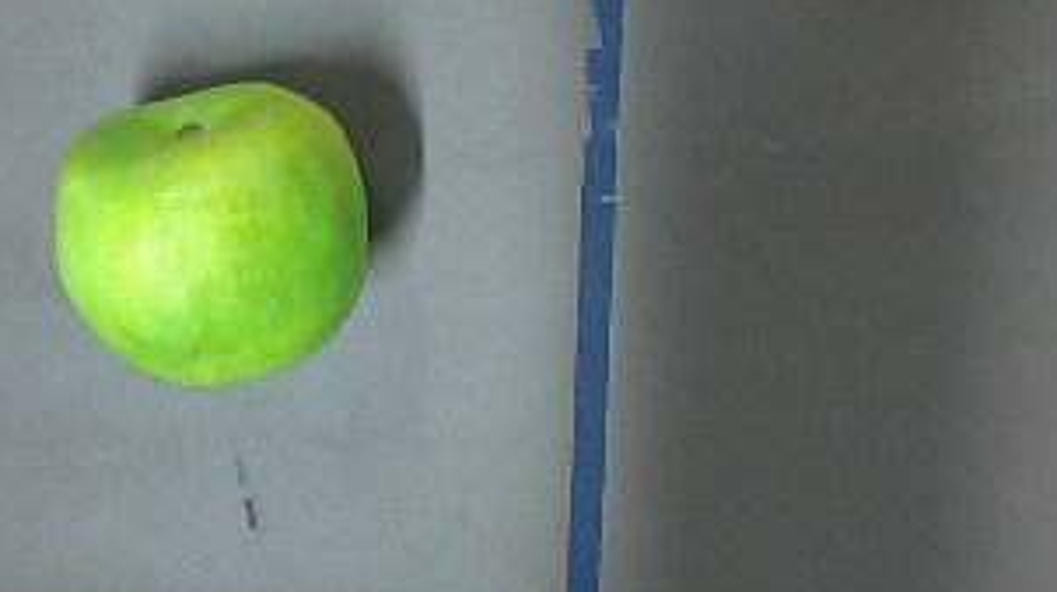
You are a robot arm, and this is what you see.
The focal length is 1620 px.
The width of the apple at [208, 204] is 80 mm.
